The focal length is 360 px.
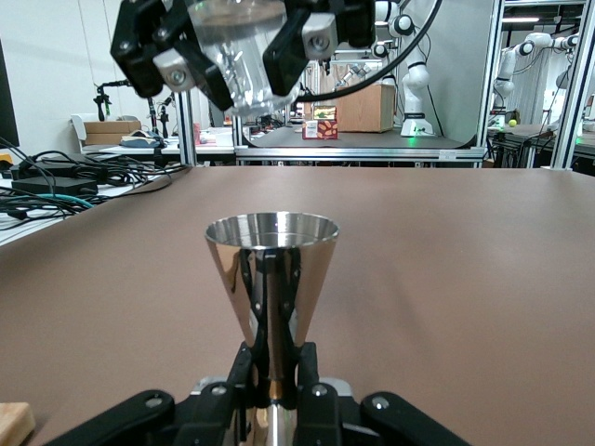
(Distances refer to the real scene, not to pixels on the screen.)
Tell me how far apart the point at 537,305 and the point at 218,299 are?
1.043 feet

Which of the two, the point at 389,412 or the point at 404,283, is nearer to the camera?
the point at 389,412

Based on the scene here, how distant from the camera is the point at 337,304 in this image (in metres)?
0.359

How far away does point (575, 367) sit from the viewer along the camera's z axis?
26.8 cm

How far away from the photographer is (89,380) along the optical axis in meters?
0.259

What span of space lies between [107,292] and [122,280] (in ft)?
0.100

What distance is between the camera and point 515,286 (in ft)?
1.278

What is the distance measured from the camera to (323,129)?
226.7 cm

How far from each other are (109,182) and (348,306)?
0.830 m

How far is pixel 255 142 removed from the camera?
2007mm

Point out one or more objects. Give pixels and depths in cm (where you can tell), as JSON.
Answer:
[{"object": "glass cup", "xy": [237, 52]}, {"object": "jigger", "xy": [271, 269], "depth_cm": 10.6}]

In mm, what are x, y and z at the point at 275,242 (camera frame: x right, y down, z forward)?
(-10, 6, 141)

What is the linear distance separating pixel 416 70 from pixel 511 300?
2149mm

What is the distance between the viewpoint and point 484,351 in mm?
286

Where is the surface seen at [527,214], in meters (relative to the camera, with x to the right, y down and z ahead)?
(0.414, -0.023, 0.652)

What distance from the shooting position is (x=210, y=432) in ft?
0.293

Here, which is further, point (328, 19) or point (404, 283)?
point (404, 283)
